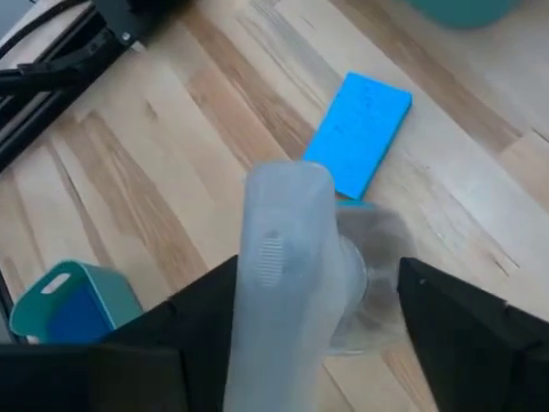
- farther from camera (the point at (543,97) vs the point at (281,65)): the point at (281,65)
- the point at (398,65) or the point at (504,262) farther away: the point at (398,65)
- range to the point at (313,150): 34 centimeters
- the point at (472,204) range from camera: 30 centimeters
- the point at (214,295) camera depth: 8 centimeters
